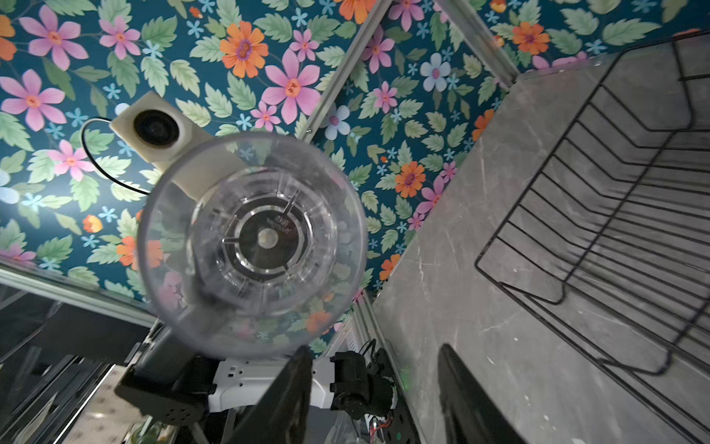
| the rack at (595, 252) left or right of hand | Right |
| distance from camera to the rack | 34.2 cm |
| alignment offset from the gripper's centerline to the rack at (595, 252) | 31.2 cm to the right; 10.7 cm down |
